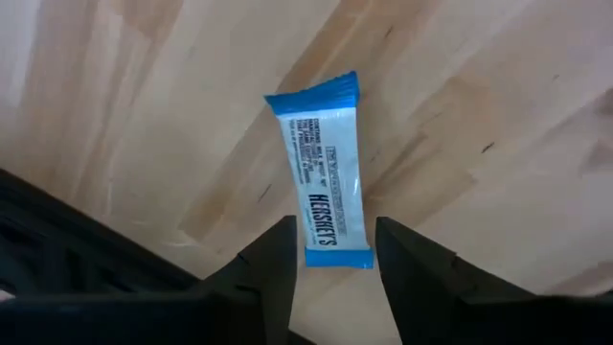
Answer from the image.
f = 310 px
In this wrist-cam shot, should you move up or down to point straight at the light blue-and-white wrapped candy bar seen at x=326, y=172?
a. up
b. down
Answer: a. up
i need the depth for the light blue-and-white wrapped candy bar seen at x=326, y=172
a. 31 inches
b. 5 inches
c. 17 inches
d. 9 inches
Answer: b. 5 inches
